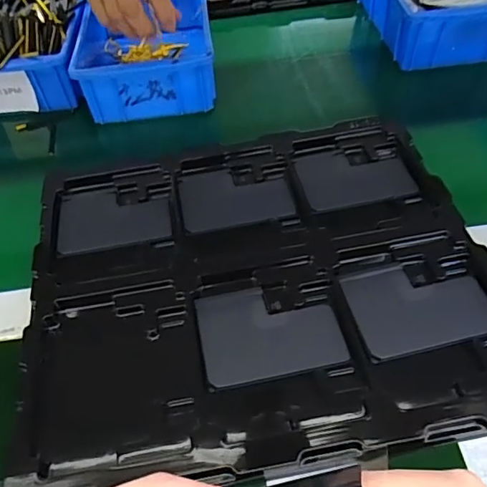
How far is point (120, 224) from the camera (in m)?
0.40
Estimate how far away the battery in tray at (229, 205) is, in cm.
40.8
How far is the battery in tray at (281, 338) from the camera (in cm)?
32.9
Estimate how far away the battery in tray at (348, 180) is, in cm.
41.3
